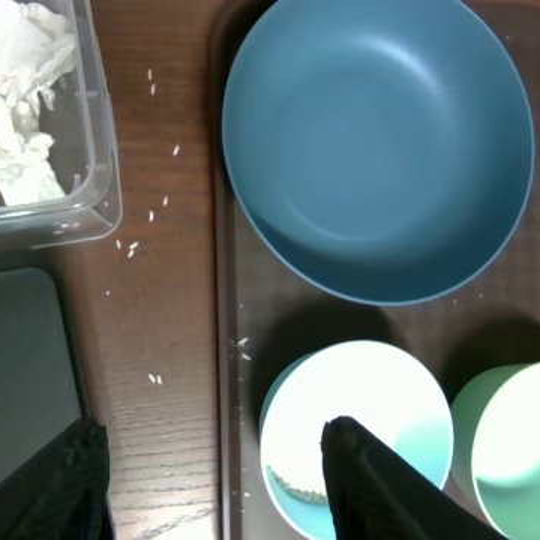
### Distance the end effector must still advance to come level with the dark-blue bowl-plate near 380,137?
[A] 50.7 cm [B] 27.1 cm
B

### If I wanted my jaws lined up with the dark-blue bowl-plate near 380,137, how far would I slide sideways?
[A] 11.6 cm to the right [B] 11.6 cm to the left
A

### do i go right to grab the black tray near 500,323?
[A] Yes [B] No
A

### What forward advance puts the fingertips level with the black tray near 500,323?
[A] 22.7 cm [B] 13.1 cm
A

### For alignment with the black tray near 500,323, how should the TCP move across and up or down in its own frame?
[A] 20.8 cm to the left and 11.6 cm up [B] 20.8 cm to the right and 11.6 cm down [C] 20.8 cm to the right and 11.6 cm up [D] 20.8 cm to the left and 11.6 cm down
B

